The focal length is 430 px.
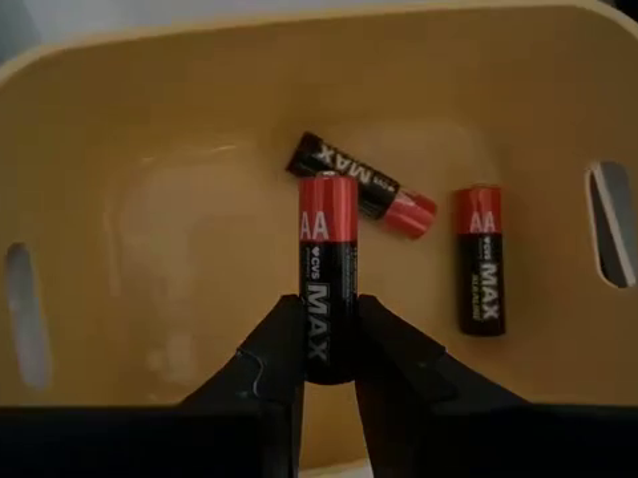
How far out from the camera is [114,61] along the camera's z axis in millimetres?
91

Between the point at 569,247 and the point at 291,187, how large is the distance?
87 mm

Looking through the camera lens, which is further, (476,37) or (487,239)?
(487,239)

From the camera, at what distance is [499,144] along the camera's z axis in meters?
0.150

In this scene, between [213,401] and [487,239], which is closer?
[213,401]

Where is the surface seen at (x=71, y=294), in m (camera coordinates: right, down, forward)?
(-0.069, 0.015, 0.115)

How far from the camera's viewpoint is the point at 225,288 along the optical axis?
0.143 metres

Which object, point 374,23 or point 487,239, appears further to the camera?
point 487,239

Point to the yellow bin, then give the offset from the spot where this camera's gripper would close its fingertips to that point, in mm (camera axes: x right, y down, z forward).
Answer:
[39, 186], offset (-71, -32, -6)

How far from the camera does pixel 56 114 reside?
99mm

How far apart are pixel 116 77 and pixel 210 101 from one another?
0.026 meters

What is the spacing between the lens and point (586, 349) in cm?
12.8

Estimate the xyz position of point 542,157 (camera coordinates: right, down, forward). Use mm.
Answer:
(68, -25, 139)

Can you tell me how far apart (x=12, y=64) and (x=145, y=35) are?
0.087ft

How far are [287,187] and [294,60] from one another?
4.8 cm

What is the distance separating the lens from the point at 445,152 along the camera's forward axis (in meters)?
0.156

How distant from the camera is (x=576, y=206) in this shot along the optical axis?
134mm

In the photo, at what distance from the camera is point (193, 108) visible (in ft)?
0.388
